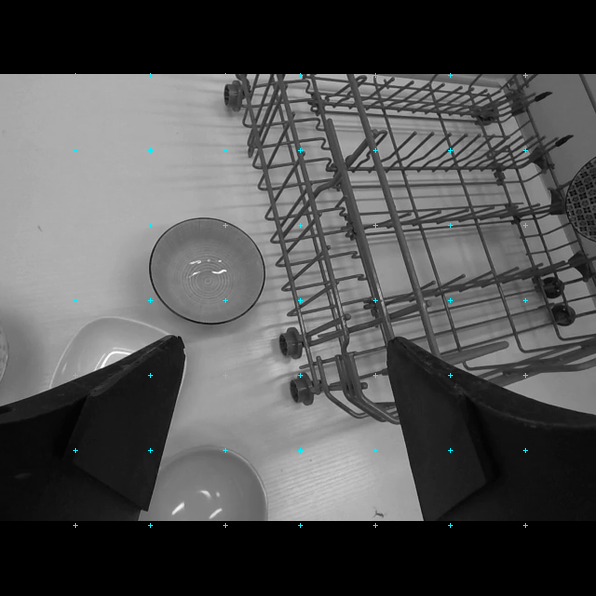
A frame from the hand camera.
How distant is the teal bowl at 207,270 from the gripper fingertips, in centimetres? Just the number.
26.3

